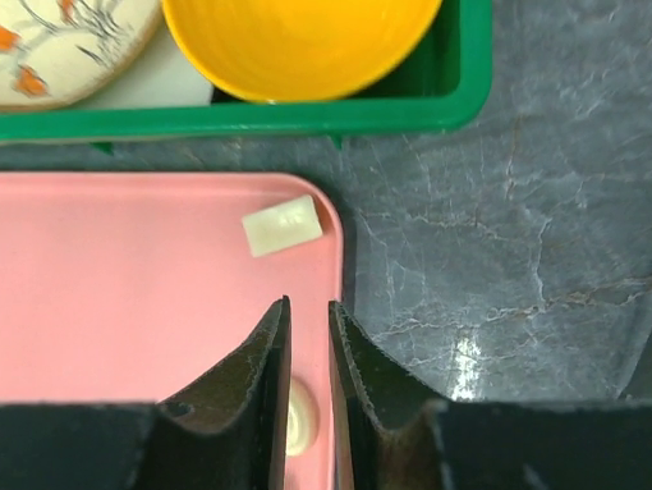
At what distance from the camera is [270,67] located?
0.230 m

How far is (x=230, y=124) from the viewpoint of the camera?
19.9cm

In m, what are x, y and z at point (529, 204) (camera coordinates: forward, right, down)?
(0.240, 0.097, -0.020)

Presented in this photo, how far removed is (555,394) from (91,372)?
0.237m

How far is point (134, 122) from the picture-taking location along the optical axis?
0.206m

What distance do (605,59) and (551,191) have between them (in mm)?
68

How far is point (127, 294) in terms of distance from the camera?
10.50 inches

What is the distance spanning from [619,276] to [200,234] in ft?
0.672

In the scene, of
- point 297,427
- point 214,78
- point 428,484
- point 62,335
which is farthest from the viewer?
point 62,335

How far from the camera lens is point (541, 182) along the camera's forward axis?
9.42 inches

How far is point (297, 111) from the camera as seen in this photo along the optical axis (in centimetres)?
19.5

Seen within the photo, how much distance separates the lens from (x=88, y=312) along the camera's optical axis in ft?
0.885

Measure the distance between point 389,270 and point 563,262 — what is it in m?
0.081

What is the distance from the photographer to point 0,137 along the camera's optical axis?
0.217m

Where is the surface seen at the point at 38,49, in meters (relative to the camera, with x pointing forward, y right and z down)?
(0.259, -0.152, -0.104)

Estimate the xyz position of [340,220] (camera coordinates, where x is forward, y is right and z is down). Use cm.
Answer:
(24.6, 0.7, -1.2)

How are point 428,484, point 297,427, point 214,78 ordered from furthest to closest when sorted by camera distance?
point 297,427 → point 214,78 → point 428,484

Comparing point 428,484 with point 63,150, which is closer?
point 428,484

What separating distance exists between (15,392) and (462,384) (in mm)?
242

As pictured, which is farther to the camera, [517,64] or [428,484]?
[517,64]

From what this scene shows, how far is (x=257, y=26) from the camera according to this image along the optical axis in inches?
9.22

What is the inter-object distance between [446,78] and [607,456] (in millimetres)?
198
